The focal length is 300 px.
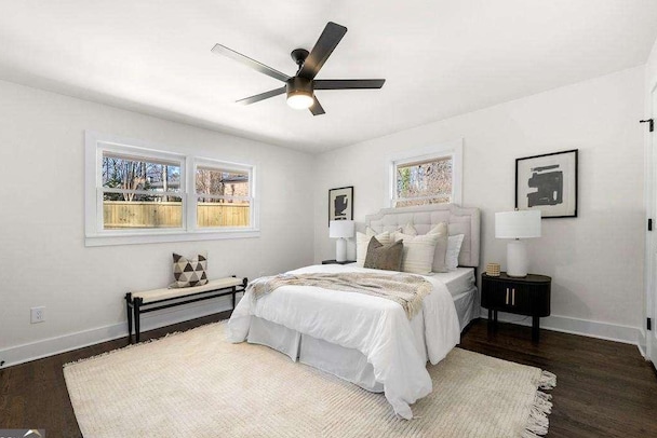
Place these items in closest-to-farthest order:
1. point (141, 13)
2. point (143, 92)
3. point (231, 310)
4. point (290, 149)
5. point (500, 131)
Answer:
point (141, 13) → point (143, 92) → point (500, 131) → point (231, 310) → point (290, 149)

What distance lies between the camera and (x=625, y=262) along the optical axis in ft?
9.50

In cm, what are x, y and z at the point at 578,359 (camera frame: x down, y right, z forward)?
(118, 209, 258)

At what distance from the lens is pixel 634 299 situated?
285 cm

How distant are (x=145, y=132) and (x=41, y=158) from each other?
1035 mm

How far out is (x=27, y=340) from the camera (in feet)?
9.01

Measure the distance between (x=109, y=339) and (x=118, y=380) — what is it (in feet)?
3.91

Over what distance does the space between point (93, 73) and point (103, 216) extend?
1495 mm

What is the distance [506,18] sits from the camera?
6.80ft

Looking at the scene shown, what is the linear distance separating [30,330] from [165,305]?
1136 mm

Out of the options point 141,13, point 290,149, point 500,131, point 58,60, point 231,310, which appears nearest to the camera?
point 141,13

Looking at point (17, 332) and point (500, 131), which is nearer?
point (17, 332)

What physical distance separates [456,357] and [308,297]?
4.62 feet

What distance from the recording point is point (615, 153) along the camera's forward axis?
296 centimetres

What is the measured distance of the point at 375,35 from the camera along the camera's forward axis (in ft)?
7.28

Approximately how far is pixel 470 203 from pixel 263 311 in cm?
283

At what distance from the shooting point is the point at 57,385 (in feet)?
7.37

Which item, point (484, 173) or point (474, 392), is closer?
point (474, 392)

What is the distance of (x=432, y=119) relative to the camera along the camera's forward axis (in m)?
4.04

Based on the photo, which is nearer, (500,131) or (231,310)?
(500,131)

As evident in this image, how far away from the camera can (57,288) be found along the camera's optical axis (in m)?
2.94

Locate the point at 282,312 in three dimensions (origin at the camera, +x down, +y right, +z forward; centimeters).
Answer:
(80, -40, 258)

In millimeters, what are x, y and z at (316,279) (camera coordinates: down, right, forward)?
(567, -118, 2805)
